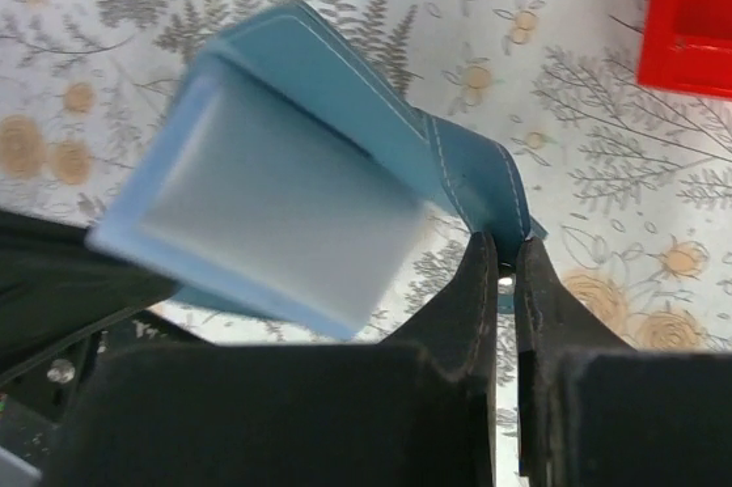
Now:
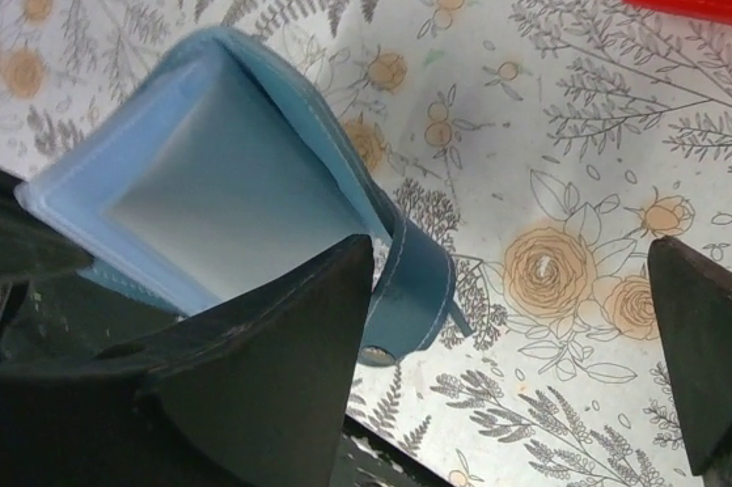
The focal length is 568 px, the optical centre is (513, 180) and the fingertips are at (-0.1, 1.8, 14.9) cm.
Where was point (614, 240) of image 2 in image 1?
[640, 282]
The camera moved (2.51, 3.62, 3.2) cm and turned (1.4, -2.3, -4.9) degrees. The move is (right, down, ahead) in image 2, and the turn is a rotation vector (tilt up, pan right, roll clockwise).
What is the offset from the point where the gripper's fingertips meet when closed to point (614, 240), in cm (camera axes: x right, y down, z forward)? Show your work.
Same point in image 1: (640, 282)
Lens distortion: small
Corrected for the turn = (640, 282) rotated by (-1.4, 2.3, 4.9) degrees = (655, 309)
Parallax in y = 309 - 240 = 69 px
Pixels from centre = 309 - 180 = 129 px
Depth = (focal length * move down - pixels from centre * move ahead) / parallax = (568 * 3.62 - 129 * 3.2) / 69 = (2056.16 - 412.8) / 69 = 1643.36 / 69 = 23.8 cm
Right of the camera = (x - centre x) * depth / focal length = (614 - 513) * 23.8 / 568 = 4.2 cm
Down from the camera = (y - centre y) * depth / focal length = (240 - 180) * 23.8 / 568 = 2.5 cm
Offset = (right, down, depth) - fingertips = (4.2, 2.5, 23.8) - (-0.1, 1.8, 14.9) = (4.3, 0.7, 8.9) cm
Is that point where the fingertips would close? no
